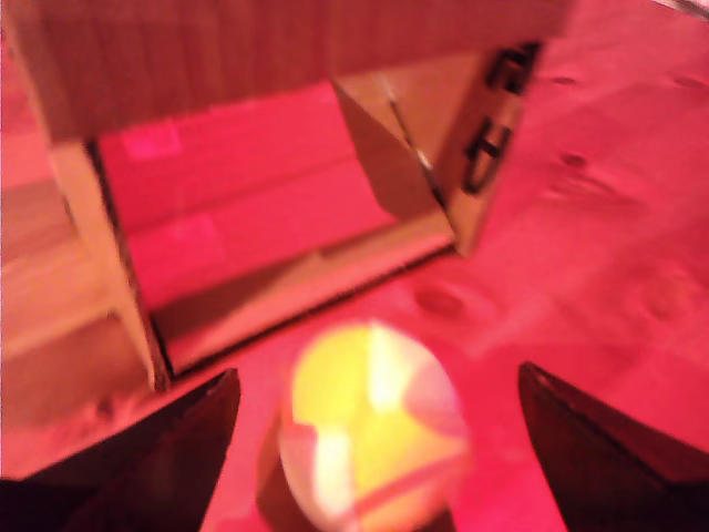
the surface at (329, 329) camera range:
20.2 cm.
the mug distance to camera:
No mug in this image.
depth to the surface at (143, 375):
18.2 cm.
